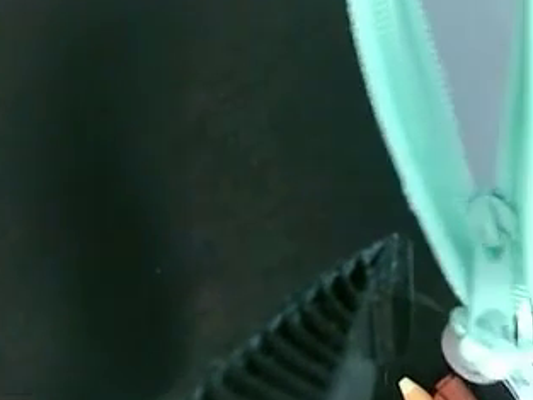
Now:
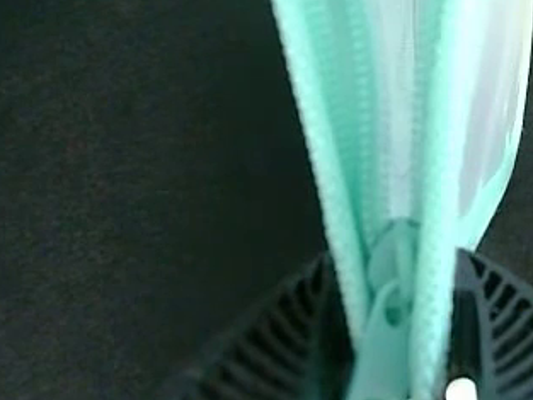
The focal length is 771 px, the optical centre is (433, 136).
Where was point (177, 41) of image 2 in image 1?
[330, 55]
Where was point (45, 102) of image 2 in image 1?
[229, 116]
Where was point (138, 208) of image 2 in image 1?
[313, 202]
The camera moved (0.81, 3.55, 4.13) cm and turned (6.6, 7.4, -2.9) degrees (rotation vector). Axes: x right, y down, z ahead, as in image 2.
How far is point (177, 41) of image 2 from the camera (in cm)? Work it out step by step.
In image 1: (330, 55)
Lens distortion: small
Corrected for the turn = (330, 55) rotated by (-6.6, -7.4, 2.9) degrees = (229, 135)
Shift in y = 135 − 41 = 94 px
Pixels from centre = 135 − 136 = -1 px
Depth = (focal length × move down − pixels from centre × move ahead) ÷ shift = (771 × 3.55 − (-1) × 4.13) ÷ 94 = (2737.05 − (-4.13)) ÷ 94 = 2741.18 ÷ 94 = 29.2 cm
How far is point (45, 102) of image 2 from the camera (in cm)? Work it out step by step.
In image 1: (229, 116)
Lens distortion: small
Corrected for the turn = (229, 116) rotated by (-6.6, -7.4, 2.9) degrees = (116, 193)
Shift in y = 193 − 102 = 91 px
Pixels from centre = 193 − 136 = 57 px
Depth = (focal length × move down − pixels from centre × move ahead) ÷ shift = (771 × 3.55 − 57 × 4.13) ÷ 91 = (2737.05 − 235.41) ÷ 91 = 2501.64 ÷ 91 = 27.5 cm
